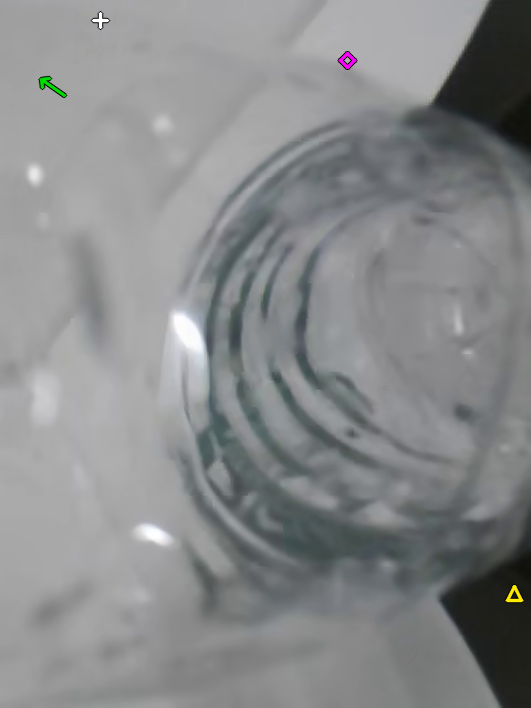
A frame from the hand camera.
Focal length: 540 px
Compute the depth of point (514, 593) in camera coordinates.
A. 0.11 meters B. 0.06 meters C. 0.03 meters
B

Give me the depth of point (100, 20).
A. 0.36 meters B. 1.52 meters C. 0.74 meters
A

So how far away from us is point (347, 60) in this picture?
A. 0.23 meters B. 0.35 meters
B

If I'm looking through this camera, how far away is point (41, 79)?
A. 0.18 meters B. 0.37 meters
B

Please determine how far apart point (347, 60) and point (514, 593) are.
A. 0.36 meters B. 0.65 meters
A

